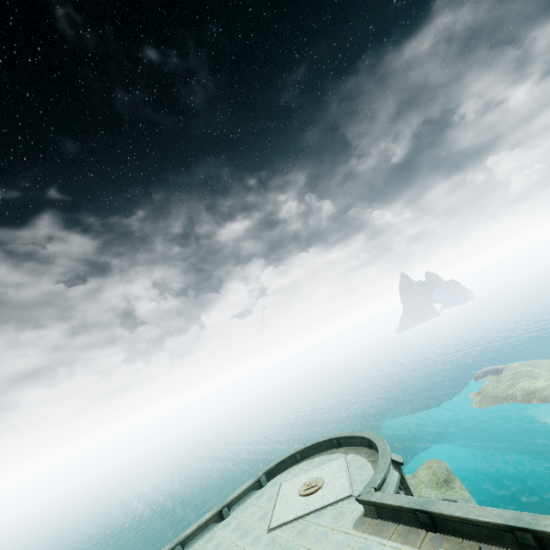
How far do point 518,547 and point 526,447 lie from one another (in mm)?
34632

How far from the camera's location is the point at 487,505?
28.9 m

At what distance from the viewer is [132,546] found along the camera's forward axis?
6200 cm

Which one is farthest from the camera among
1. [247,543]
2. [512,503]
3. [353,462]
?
[512,503]

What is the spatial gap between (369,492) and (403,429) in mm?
45786

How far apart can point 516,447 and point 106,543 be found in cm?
9809

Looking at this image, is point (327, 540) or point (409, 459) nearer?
point (327, 540)

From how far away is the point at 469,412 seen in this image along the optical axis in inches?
1679

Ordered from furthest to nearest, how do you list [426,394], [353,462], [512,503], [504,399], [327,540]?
[426,394] → [504,399] → [512,503] → [353,462] → [327,540]

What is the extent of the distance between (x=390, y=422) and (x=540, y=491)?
93.3ft

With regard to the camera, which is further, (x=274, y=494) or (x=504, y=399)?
(x=504, y=399)

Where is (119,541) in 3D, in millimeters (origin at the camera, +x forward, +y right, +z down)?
(72938, -41141, 70772)

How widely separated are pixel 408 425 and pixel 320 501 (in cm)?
4313

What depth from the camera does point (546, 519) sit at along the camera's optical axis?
29.7 ft

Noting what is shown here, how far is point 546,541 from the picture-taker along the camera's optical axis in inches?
348

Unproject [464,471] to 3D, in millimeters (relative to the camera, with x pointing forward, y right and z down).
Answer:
(32562, 22438, 23252)

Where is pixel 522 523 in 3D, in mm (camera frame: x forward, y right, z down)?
(9266, 8354, 8382)

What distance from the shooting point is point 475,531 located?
1043cm

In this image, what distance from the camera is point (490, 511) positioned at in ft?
33.6

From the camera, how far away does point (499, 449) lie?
3475 cm

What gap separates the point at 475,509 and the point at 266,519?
13184 mm

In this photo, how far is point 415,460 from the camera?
3828 centimetres
